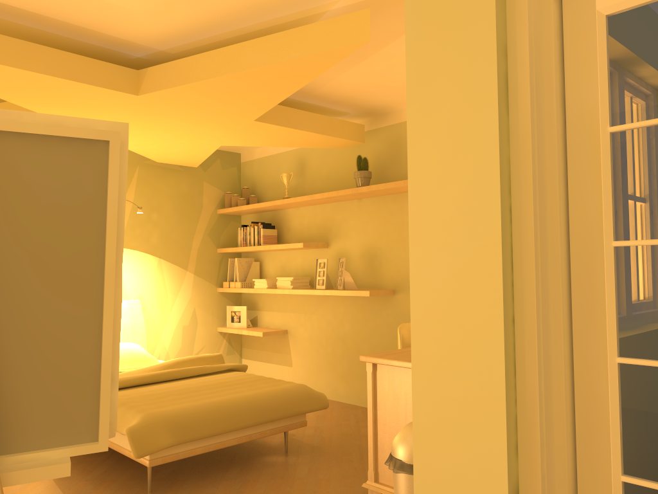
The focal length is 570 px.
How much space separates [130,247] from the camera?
5.19 metres

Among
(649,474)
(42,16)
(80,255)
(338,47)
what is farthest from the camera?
(42,16)

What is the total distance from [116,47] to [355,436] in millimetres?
2863

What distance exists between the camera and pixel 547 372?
1.67m

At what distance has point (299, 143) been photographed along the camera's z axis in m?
4.57

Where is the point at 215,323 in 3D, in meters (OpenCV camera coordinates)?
(-1.15, 0.77, 5.79)

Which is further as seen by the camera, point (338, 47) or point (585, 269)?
point (338, 47)

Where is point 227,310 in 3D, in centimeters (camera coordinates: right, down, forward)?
(-103, 64, 578)

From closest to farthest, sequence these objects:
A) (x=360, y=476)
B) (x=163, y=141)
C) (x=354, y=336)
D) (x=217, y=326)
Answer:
1. (x=360, y=476)
2. (x=163, y=141)
3. (x=354, y=336)
4. (x=217, y=326)

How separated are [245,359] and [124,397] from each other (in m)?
2.73

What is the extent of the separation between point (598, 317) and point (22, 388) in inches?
58.6

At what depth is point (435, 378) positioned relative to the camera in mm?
1824

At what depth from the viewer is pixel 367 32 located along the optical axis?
101 inches

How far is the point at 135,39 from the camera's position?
3105mm

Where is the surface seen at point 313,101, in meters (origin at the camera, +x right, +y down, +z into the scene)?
(-0.11, -1.09, 4.28)

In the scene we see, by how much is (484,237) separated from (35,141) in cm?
121

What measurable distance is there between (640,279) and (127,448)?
2.57m

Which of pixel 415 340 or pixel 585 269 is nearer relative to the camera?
pixel 585 269

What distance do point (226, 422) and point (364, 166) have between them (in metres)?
2.29

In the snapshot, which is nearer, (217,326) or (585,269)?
(585,269)

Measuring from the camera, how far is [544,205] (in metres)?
1.70

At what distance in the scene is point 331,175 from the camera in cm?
507

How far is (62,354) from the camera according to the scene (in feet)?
3.92
